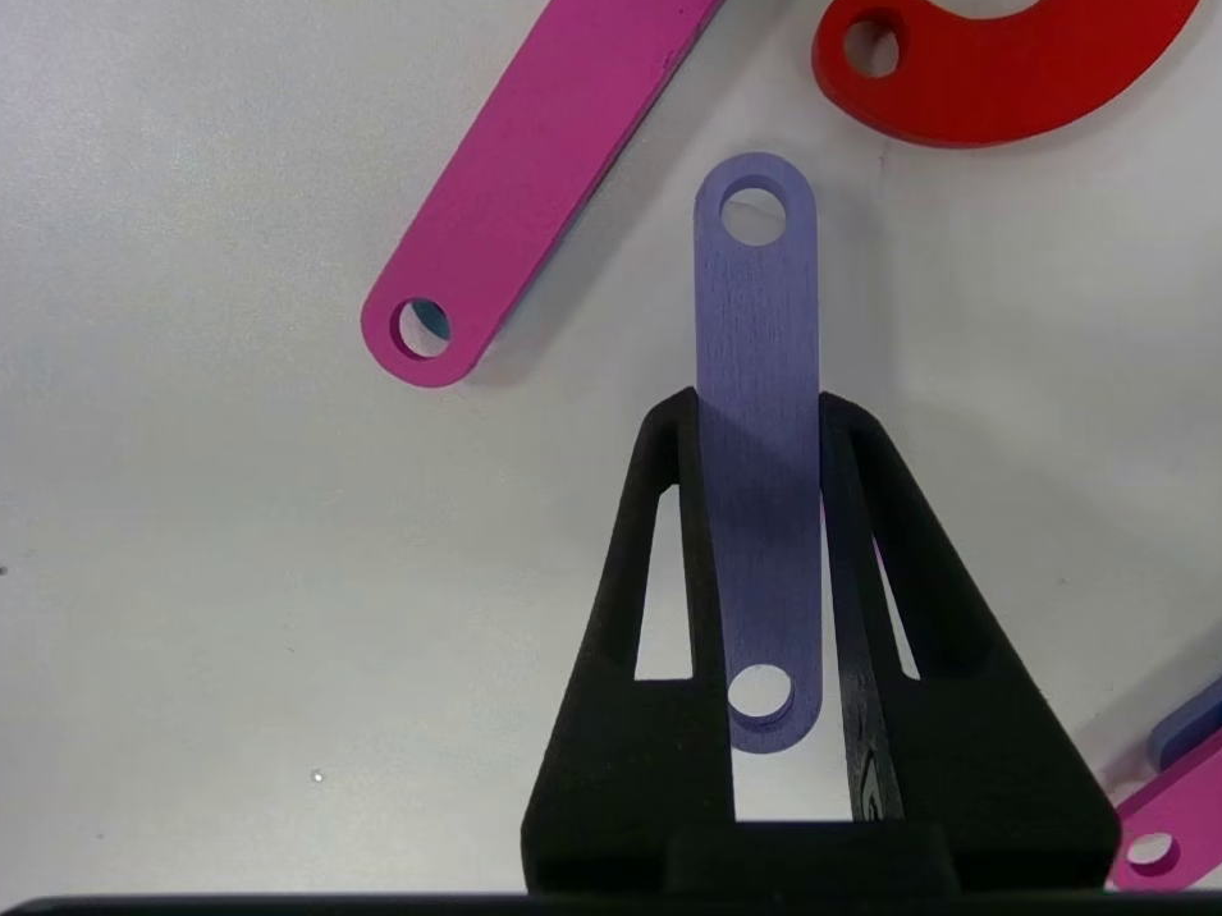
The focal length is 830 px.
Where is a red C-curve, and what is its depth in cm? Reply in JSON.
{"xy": [1011, 72], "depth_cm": 12.5}
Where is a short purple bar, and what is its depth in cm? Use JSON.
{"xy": [758, 379], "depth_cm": 11.7}
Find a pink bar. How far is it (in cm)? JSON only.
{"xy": [538, 173], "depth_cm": 12.6}
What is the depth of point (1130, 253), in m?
0.137
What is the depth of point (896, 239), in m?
0.137
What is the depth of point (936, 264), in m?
0.138
